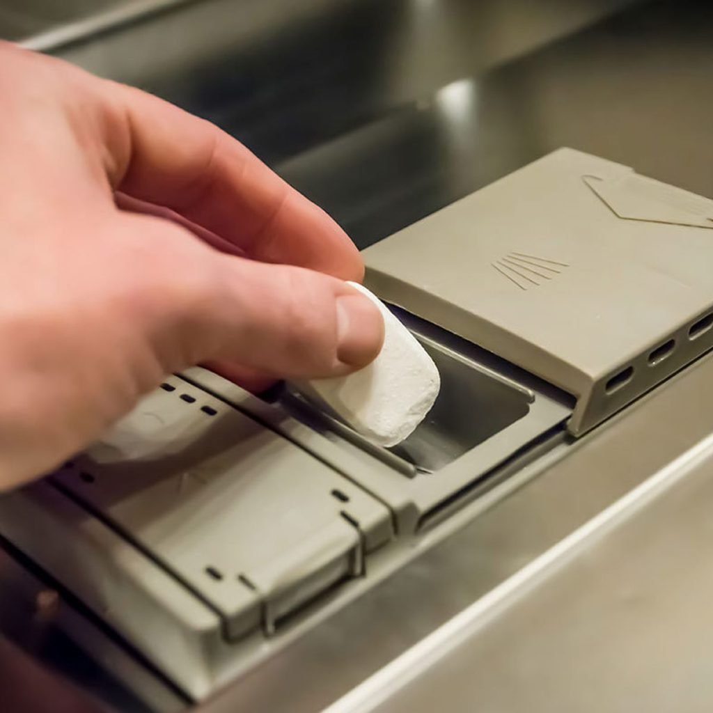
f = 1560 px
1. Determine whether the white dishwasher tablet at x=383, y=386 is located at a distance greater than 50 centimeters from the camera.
No
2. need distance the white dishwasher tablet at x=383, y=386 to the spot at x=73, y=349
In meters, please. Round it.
0.09 meters
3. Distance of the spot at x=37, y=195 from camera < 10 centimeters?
No
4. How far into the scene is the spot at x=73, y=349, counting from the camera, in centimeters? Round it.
28 centimeters
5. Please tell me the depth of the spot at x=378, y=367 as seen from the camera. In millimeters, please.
357 millimeters
